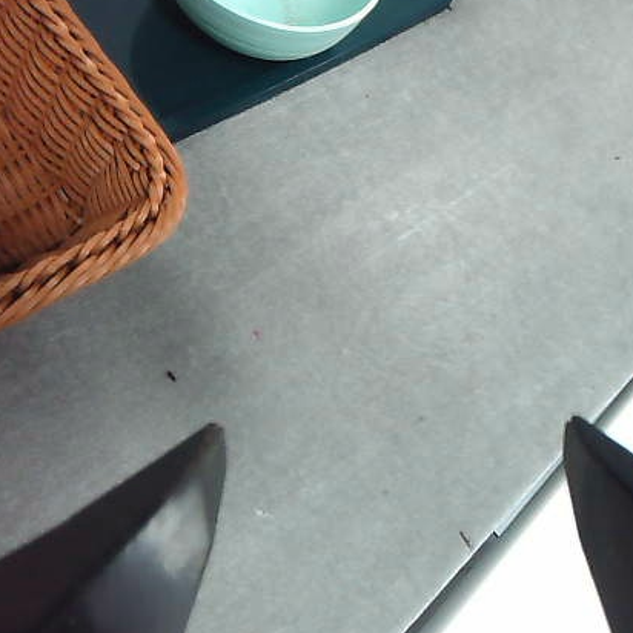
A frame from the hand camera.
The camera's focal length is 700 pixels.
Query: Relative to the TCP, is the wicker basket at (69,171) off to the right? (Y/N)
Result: N.
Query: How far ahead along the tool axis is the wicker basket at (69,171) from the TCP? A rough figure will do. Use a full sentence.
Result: Only counting the approach direction, the wicker basket at (69,171) is forward of the fingertip plane by 8 in.
